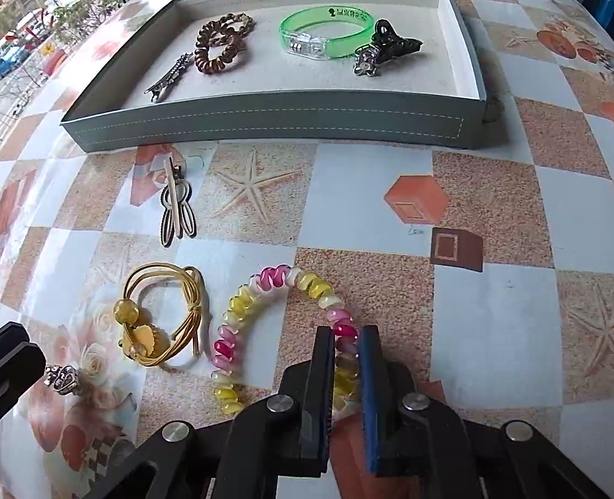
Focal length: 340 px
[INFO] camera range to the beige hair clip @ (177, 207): 18.0 cm
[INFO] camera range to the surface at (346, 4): 27.1 cm
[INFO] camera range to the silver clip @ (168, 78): 23.4 cm
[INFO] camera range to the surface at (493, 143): 17.0 cm
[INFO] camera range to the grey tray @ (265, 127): 18.5 cm
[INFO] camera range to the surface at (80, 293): 16.9 cm
